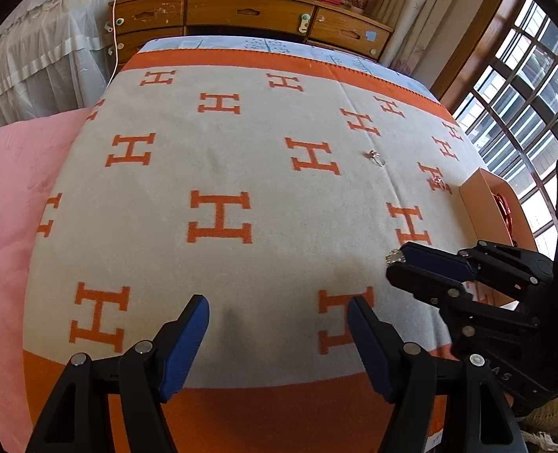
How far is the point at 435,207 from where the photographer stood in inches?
9.26

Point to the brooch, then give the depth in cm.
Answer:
(394, 255), 15.9 cm

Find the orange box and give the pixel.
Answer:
[486,211]

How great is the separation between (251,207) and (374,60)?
42.60 inches

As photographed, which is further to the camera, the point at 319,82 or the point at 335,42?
the point at 335,42

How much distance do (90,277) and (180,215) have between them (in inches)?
3.28

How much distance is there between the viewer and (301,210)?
0.630ft

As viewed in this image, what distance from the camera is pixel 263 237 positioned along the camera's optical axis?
0.17 metres

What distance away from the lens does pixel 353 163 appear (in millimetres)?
234

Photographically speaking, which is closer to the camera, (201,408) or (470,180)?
(201,408)

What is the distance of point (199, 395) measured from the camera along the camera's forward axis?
114 mm

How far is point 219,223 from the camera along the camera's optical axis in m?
0.17

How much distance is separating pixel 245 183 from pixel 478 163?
1.460ft

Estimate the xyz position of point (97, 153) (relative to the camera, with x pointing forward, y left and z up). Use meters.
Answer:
(0.180, 0.175, 0.074)

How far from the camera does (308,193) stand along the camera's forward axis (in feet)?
0.66

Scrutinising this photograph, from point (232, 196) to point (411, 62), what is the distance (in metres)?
1.12

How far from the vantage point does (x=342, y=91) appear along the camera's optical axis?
31.5 cm

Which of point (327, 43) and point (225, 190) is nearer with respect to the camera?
point (225, 190)

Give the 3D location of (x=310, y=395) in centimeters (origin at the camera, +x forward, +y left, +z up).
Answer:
(12.7, -2.1, -10.8)
